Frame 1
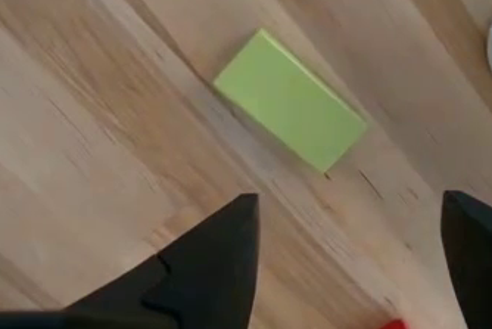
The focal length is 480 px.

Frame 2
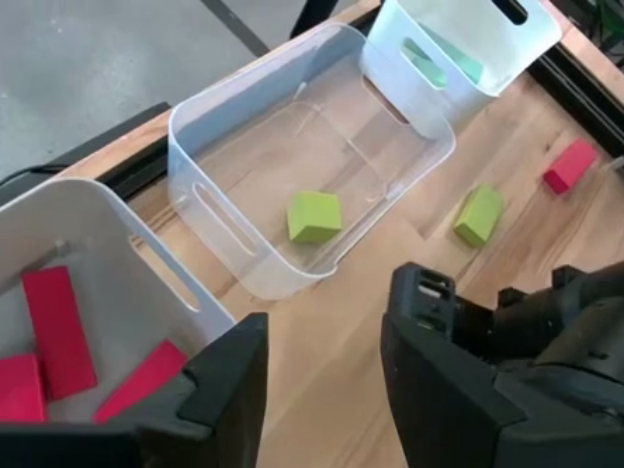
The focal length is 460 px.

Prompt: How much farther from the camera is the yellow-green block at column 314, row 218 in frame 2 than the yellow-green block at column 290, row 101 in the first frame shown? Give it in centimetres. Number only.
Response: 13.7

